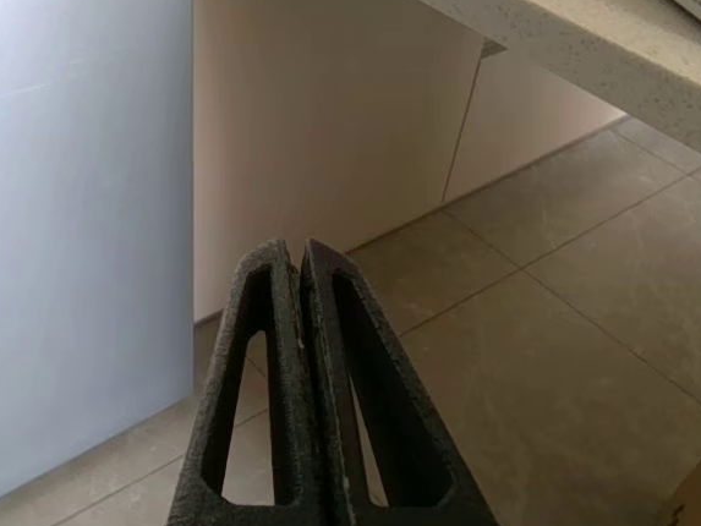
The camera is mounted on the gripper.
### closer to camera: the surface at column 660, row 445 or the surface at column 54, row 522?
It's the surface at column 54, row 522.

### closer to camera: the surface at column 137, row 72 or the surface at column 567, row 120?
It's the surface at column 137, row 72.

### closer to camera: the surface at column 691, row 214 or the surface at column 5, row 422?
It's the surface at column 5, row 422.

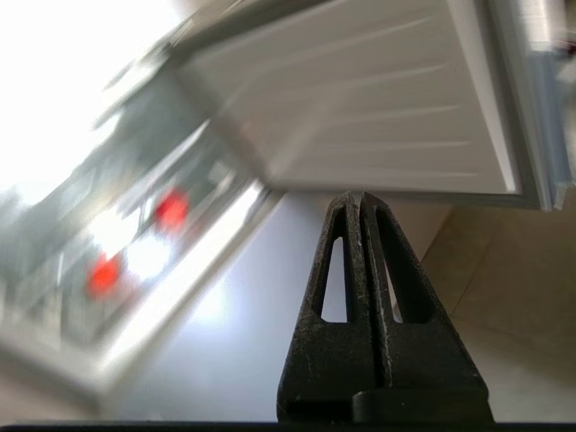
### closer to camera: the surface at column 519, row 57 or the surface at column 449, row 236?
It's the surface at column 519, row 57.

### closer to camera: the surface at column 116, row 244 or the surface at column 286, row 255?
It's the surface at column 116, row 244.

### closer to camera: the surface at column 553, row 303 or the surface at column 182, row 239?
It's the surface at column 182, row 239.

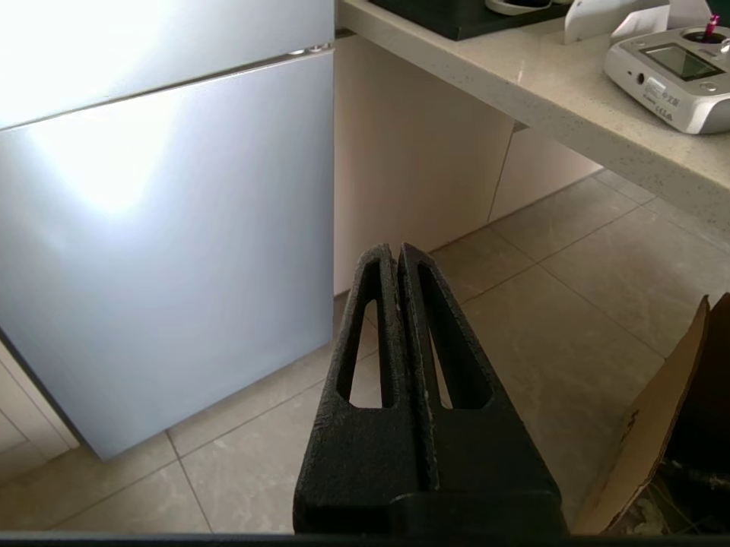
### closer to camera: the surface at column 495, row 210 or the surface at column 114, row 30?
It's the surface at column 114, row 30.

### closer to camera: the surface at column 558, row 434 or the surface at column 636, row 231?
It's the surface at column 558, row 434.

### closer to camera: the surface at column 238, row 64 or the surface at column 103, row 506?
It's the surface at column 238, row 64.

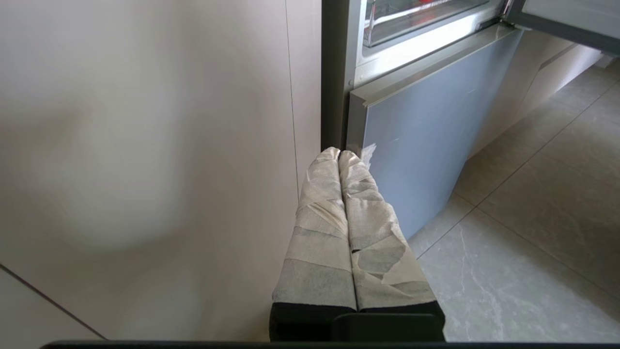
### closer to camera: the surface at column 330, row 62 or the surface at column 294, row 198?
It's the surface at column 330, row 62.

### closer to camera: the surface at column 553, row 98 or the surface at column 565, row 315?
It's the surface at column 565, row 315.

### closer to camera: the surface at column 249, row 94 or the surface at column 236, row 39?
It's the surface at column 236, row 39.

